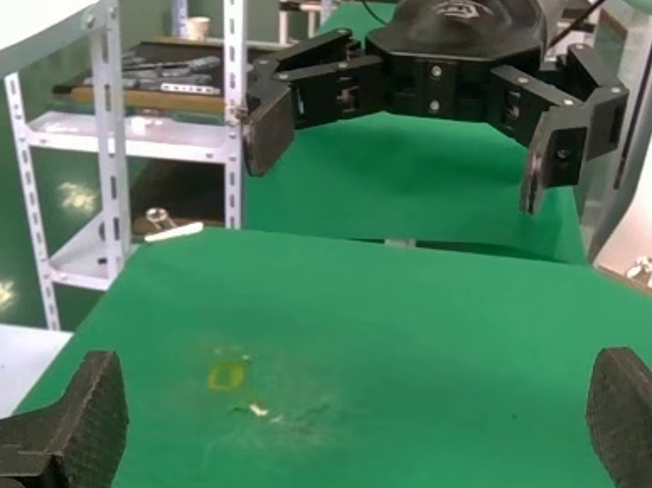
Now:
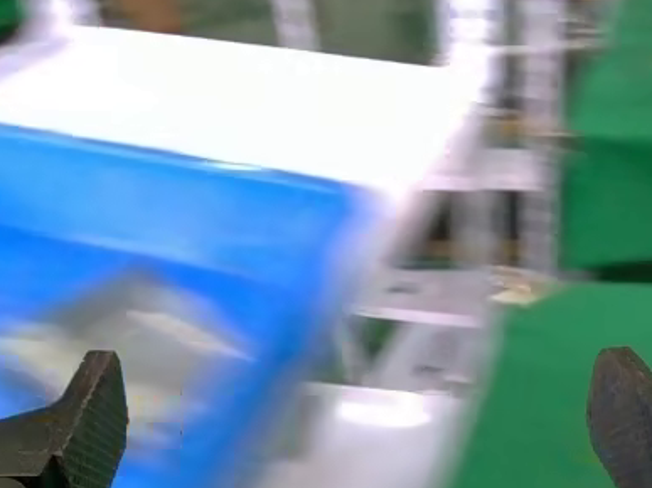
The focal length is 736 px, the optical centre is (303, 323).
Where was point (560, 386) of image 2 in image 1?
[169, 308]
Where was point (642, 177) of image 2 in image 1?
[325, 160]
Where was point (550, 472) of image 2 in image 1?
[135, 379]
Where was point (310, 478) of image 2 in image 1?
out of view
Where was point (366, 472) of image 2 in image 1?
out of view
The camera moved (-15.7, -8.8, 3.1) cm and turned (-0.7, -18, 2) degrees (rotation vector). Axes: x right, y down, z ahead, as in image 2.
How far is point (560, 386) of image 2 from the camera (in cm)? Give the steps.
Match in image 1: (169, 308)
Lens distortion: small
With the camera's turn undone = (169, 308) rotated by (0.7, 18, -2) degrees = (402, 300)
Parallax in x = 402 − 560 = -158 px
Pixels from centre = 402 − 303 = 99 px
Depth = (focal length × move right − pixels from centre × move ahead) / parallax = (736 × (-15.7) − 99 × 3.1) / (-158) = (-11555.2 − 306.9) / (-158) = -11862.1 / (-158) = 75.1 cm
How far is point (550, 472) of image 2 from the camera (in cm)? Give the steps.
Match in image 1: (135, 379)
Lens distortion: small
With the camera's turn undone = (135, 379) rotated by (0.7, 18, -2) degrees = (371, 371)
Parallax in x = 371 − 550 = -179 px
Pixels from centre = 371 − 303 = 68 px
Depth = (focal length × move right − pixels from centre × move ahead) / parallax = (736 × (-15.7) − 68 × 3.1) / (-179) = (-11555.2 − 210.8) / (-179) = -11766 / (-179) = 65.7 cm
